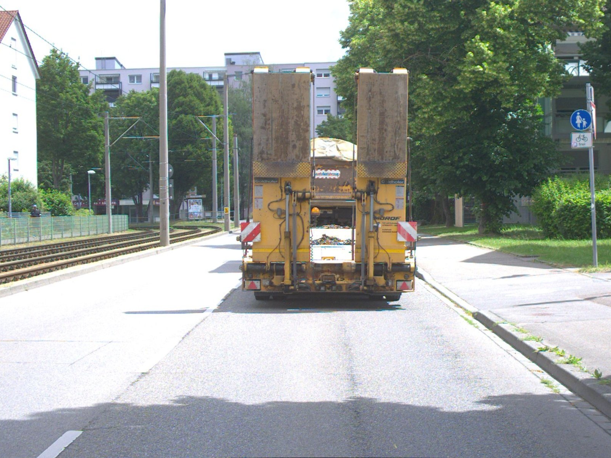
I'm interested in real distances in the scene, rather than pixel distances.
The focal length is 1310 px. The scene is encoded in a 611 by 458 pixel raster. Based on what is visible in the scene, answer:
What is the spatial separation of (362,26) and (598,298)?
2257 inches

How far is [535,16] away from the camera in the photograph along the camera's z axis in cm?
4736

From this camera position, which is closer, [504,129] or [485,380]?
[485,380]

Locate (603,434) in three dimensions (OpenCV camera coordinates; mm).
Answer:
(1995, 1373, 8751)

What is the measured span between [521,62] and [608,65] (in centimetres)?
746

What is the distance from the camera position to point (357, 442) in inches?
334

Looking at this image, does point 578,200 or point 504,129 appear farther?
point 504,129

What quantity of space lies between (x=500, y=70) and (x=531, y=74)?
2.70m

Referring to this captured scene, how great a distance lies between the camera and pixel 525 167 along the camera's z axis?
166 feet

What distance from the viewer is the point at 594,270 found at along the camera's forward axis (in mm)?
25800

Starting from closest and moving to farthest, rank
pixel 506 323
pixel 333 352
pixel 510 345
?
pixel 333 352
pixel 510 345
pixel 506 323

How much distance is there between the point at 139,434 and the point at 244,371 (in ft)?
10.9

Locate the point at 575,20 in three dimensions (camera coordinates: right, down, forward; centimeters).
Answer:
(1062, -818, 5132)

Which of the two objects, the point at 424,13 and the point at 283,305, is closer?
the point at 283,305

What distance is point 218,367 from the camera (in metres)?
12.3

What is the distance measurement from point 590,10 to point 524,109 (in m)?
7.90

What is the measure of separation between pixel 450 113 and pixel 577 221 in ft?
25.6

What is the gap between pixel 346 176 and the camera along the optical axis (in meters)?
29.6

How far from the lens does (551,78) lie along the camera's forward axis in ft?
156

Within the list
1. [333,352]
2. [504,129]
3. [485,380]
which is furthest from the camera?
[504,129]

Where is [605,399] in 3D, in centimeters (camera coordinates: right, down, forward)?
(228, 128, 989)

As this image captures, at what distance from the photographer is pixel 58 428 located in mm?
8879

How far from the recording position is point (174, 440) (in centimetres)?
850
